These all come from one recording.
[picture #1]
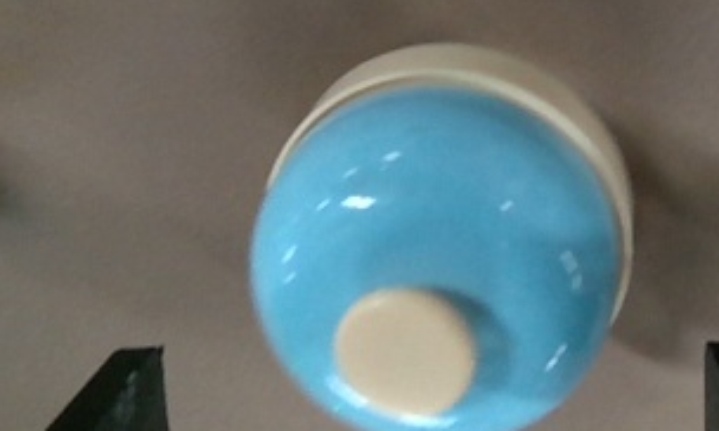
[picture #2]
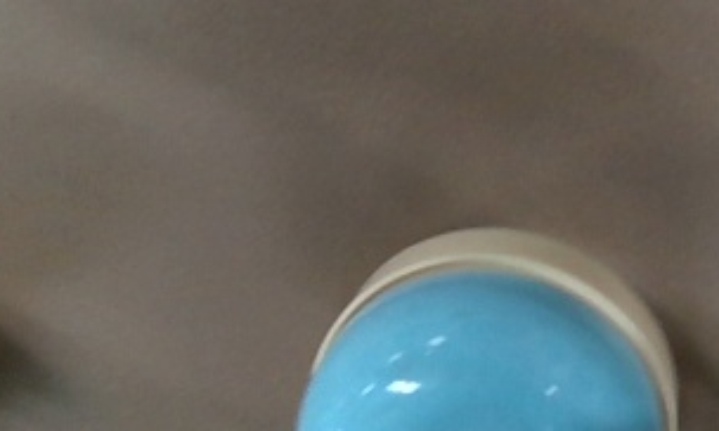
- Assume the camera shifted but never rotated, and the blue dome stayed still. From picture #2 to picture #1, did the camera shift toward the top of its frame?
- no
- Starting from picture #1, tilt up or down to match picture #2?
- up
